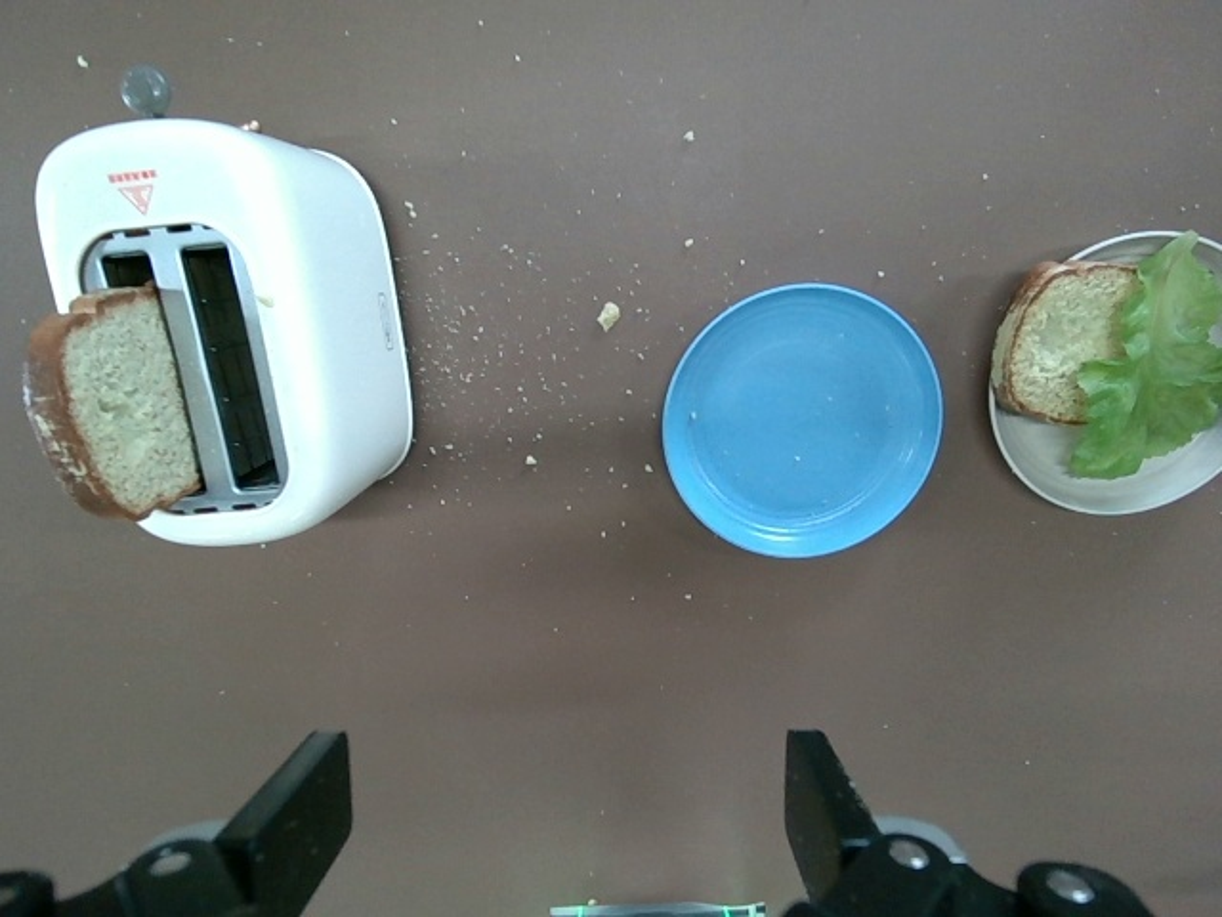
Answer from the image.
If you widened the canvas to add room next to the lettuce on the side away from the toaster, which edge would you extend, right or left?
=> right
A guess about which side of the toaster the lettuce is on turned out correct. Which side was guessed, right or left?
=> right
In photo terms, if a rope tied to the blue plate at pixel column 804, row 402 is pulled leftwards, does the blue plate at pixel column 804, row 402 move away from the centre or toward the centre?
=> toward the centre
